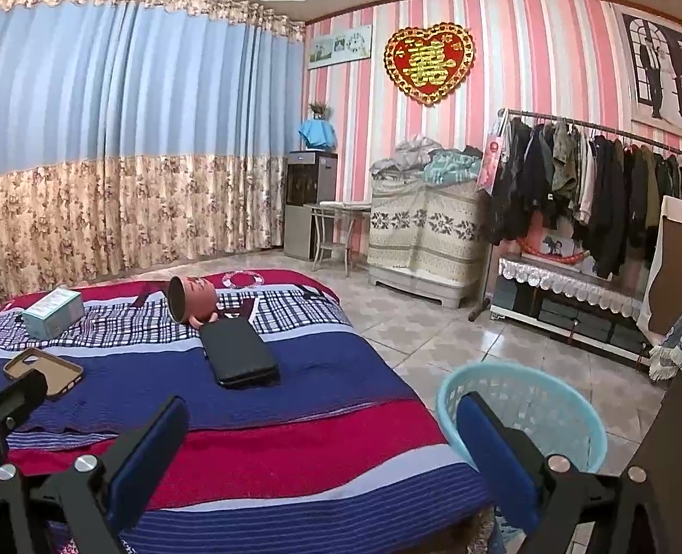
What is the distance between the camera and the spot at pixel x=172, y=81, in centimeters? Roughly 209.2 centimeters from the viewpoint.
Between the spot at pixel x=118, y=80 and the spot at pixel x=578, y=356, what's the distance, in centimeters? Roughly 363.8 centimeters.
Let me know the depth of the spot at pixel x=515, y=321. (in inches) I'd say 77.9 inches.
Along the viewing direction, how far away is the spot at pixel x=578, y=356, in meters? The depth is 1.523 meters.
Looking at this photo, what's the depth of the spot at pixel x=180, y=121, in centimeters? About 227.2 centimeters.
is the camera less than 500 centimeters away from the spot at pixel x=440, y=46 yes
